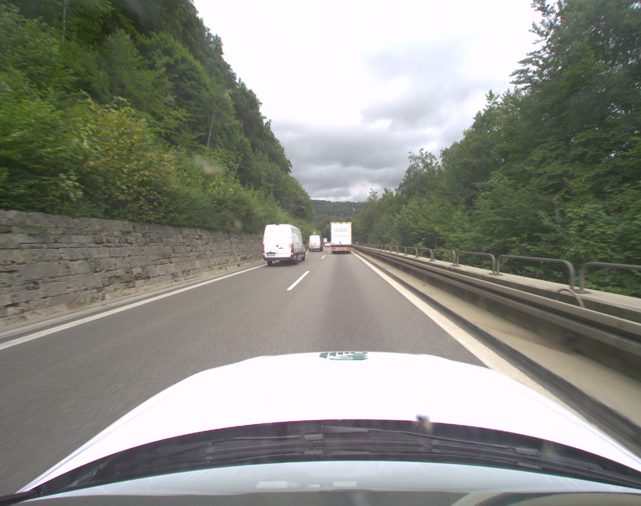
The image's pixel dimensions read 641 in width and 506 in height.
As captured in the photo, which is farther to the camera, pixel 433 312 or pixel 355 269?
pixel 355 269

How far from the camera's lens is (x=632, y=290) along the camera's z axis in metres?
7.16

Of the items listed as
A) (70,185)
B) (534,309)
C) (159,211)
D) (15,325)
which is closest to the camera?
(534,309)

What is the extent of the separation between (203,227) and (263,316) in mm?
10688

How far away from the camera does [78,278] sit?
7756mm

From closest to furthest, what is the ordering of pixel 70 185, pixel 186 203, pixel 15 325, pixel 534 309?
pixel 534 309 < pixel 15 325 < pixel 70 185 < pixel 186 203

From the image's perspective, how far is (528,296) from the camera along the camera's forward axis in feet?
13.8

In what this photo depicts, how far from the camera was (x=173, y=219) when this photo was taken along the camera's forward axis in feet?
42.1

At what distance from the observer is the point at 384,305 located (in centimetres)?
694

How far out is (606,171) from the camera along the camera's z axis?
46.6 ft

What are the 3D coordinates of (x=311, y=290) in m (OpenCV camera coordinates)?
(-0.24, 1.15, 9.37)

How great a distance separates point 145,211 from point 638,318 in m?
12.5

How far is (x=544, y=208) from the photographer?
1248 cm

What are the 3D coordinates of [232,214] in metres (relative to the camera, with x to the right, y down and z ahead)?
(-5.64, -2.48, 19.57)

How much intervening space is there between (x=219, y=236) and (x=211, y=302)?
9.93 meters

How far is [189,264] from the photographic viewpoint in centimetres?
1310

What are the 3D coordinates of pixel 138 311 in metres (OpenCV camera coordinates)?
(-4.09, 1.31, 7.08)

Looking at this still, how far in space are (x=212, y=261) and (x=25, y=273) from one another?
346 inches

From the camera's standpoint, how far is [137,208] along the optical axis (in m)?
10.7

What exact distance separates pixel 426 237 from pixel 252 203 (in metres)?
15.5

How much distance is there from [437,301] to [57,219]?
933 centimetres

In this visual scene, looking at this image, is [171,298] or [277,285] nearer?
[171,298]

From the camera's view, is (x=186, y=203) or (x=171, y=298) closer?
(x=171, y=298)
